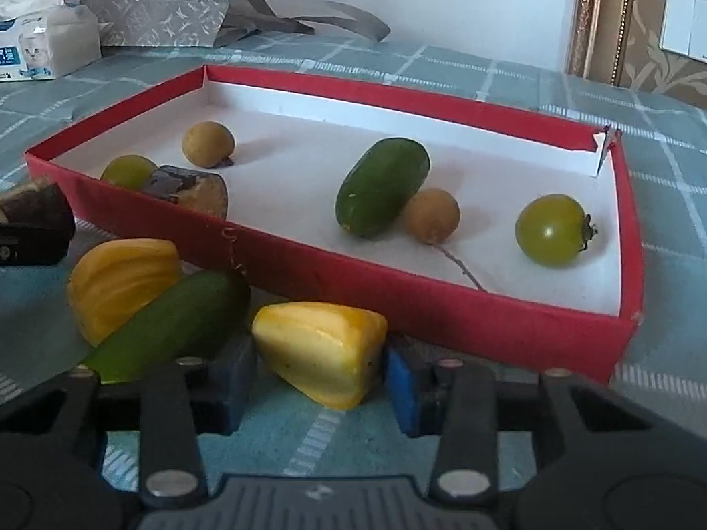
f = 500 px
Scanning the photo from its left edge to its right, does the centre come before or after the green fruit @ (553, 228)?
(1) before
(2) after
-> 1
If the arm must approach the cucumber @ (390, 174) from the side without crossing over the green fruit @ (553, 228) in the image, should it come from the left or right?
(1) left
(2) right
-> 1
